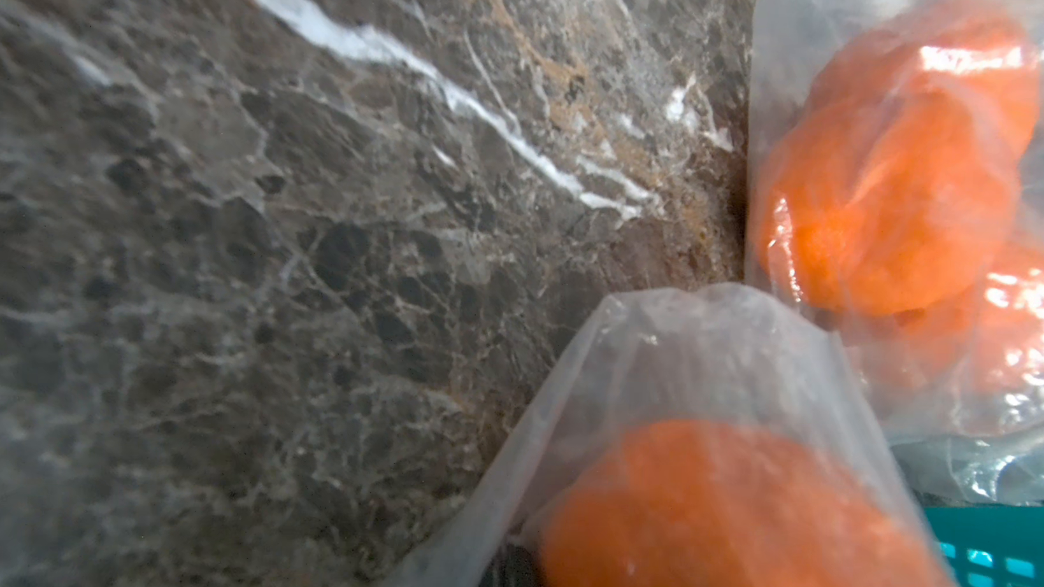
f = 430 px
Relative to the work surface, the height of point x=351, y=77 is 0 mm.
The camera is 90 mm above the work surface.
